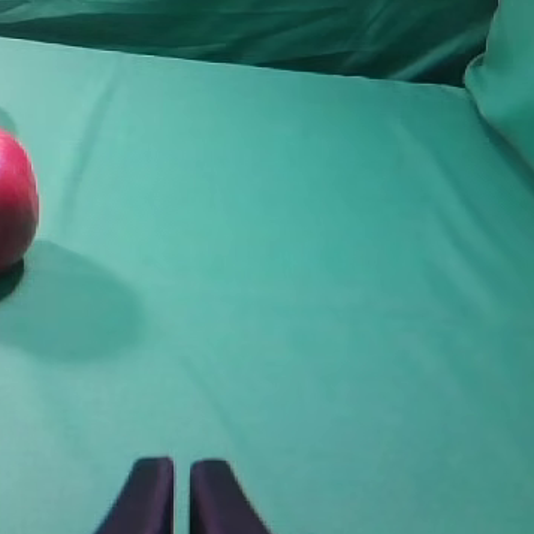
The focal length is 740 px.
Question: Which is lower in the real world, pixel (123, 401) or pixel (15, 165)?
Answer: pixel (123, 401)

